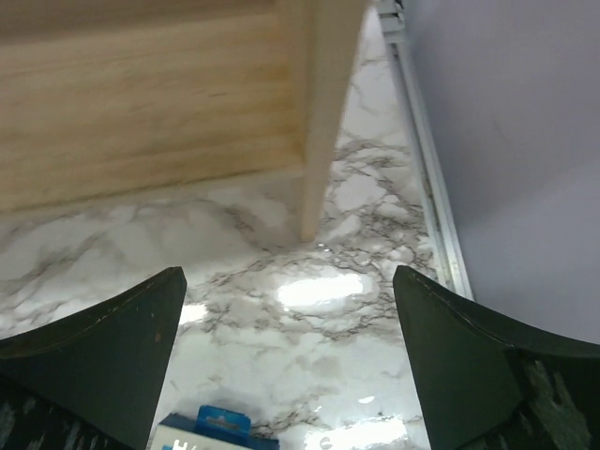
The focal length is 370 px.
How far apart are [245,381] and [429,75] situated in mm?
422

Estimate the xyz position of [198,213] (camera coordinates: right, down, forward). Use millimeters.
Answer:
(-116, -15, 410)

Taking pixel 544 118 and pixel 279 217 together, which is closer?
pixel 544 118

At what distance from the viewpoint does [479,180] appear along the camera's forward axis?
0.394 m

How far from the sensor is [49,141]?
19.7 cm

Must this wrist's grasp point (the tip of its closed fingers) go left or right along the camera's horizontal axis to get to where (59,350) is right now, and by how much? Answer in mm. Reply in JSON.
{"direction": "left", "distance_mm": 43}

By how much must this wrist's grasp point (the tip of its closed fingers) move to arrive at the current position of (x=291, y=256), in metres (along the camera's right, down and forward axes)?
(-0.006, 0.012, 0.252)

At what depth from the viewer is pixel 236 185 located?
7.81 inches

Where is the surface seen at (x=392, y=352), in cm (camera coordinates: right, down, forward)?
(9.3, 13.0, 38.0)

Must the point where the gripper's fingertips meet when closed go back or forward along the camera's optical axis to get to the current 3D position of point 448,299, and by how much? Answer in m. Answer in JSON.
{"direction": "back", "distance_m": 0.046}

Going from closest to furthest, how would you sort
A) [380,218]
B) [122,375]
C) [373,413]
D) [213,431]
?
[122,375]
[213,431]
[373,413]
[380,218]

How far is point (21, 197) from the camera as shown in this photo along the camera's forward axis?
0.621 ft

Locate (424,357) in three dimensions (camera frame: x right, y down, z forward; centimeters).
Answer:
(3.8, 4.1, 11.4)

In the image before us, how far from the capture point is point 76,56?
0.686 feet

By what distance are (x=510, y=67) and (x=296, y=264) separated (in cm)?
27.4

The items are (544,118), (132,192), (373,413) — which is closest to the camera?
(132,192)

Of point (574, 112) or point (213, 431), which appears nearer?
point (574, 112)

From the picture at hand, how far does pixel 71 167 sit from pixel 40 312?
0.890 feet

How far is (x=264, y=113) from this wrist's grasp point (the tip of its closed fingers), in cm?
9.9

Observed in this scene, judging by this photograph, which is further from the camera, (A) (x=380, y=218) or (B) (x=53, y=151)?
(A) (x=380, y=218)

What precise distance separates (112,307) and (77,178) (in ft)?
0.402

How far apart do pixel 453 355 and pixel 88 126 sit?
208 mm

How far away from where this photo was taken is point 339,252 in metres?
0.403

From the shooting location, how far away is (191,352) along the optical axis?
37.6cm

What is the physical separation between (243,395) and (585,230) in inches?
13.04

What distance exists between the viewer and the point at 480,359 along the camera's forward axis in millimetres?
78

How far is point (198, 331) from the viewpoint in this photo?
381 millimetres
